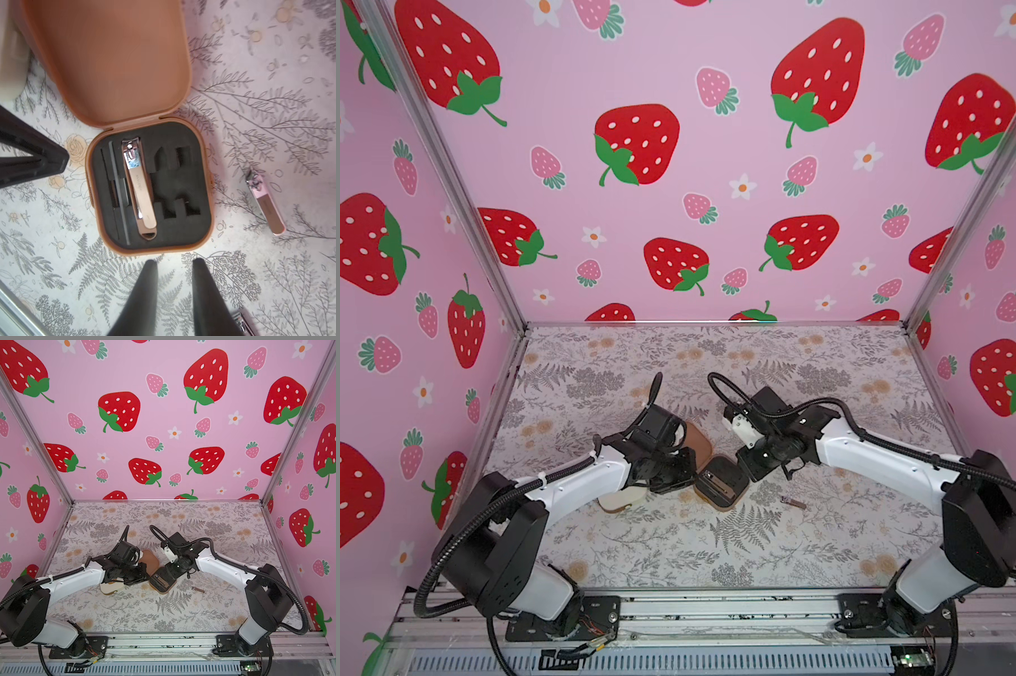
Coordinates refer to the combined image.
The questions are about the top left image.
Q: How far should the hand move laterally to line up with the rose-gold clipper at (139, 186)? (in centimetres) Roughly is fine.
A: From here, 3 cm to the left.
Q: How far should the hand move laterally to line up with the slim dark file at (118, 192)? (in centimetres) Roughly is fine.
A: From here, 5 cm to the left.
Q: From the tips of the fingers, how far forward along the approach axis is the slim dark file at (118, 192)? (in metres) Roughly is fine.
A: Around 0.08 m to go.
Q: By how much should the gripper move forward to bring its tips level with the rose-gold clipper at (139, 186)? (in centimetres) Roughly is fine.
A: Close to 8 cm.
